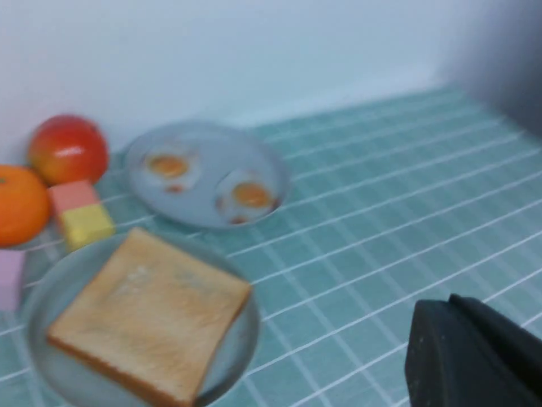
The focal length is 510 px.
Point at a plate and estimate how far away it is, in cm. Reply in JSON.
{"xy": [86, 389], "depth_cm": 37.2}
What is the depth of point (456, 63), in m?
0.909
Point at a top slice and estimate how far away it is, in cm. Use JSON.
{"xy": [144, 324], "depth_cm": 37.2}
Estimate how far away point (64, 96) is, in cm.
51.0
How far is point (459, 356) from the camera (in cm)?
9.2
